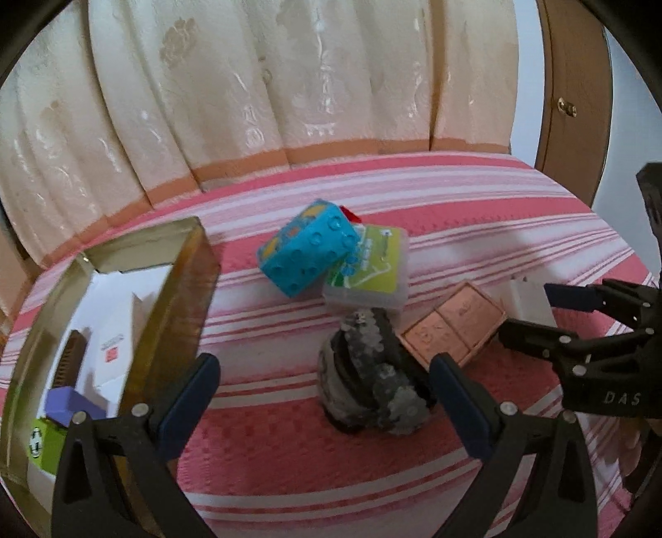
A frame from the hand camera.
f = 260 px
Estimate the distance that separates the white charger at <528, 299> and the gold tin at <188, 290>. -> 23.4cm.
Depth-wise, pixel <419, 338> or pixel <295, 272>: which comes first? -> Pixel <419, 338>.
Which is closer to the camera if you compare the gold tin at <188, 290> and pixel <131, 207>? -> The gold tin at <188, 290>.
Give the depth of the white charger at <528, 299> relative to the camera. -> 13.1cm.
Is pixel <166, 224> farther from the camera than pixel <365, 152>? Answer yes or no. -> No.
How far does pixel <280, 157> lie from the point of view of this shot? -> 35.9cm.
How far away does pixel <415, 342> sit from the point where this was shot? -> 12.8cm.
